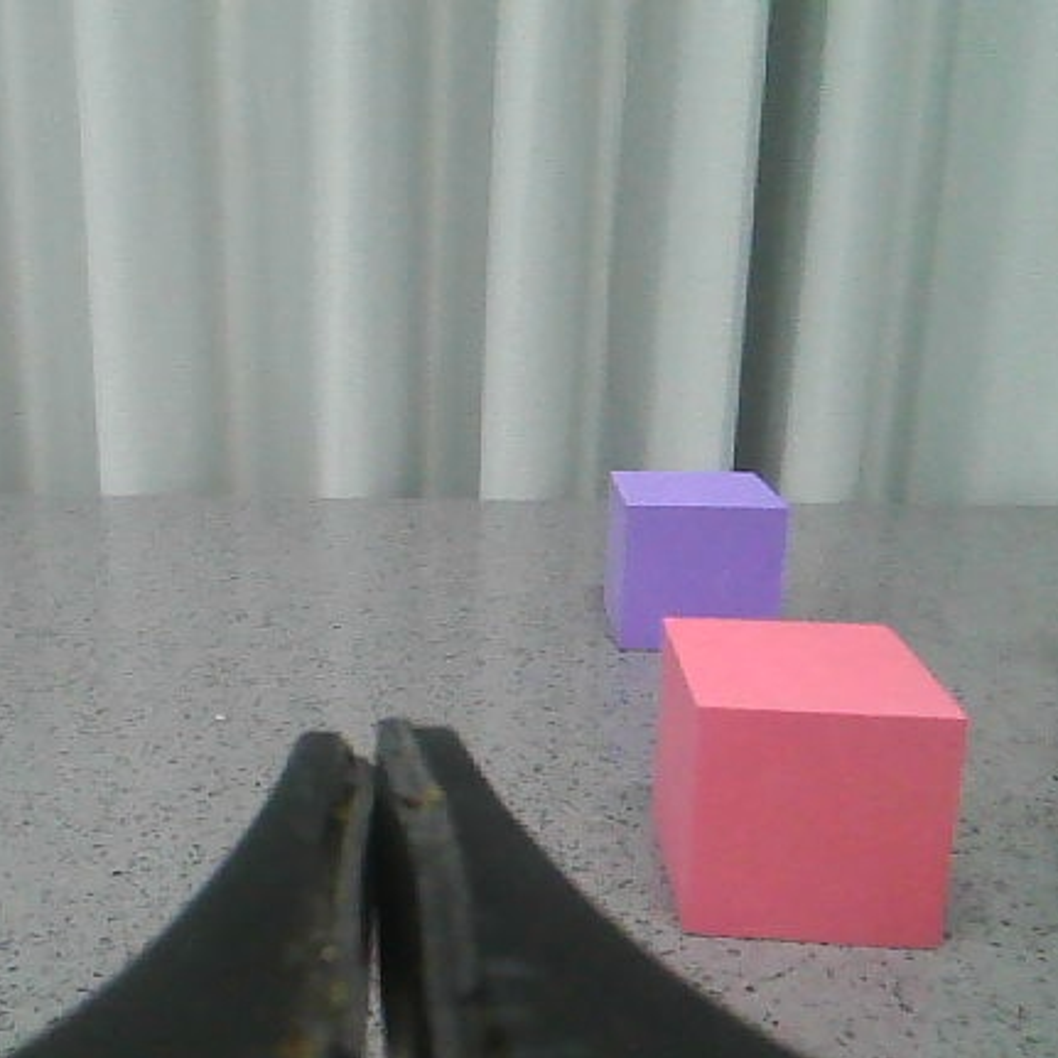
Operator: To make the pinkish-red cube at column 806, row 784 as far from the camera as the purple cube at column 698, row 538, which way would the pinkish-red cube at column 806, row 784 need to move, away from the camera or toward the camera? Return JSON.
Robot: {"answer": "away from the camera"}
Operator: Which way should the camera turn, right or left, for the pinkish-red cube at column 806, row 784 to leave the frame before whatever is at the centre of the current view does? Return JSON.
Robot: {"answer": "left"}
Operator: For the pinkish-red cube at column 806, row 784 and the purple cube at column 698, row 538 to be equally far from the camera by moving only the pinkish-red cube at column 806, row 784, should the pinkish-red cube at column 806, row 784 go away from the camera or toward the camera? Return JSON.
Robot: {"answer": "away from the camera"}
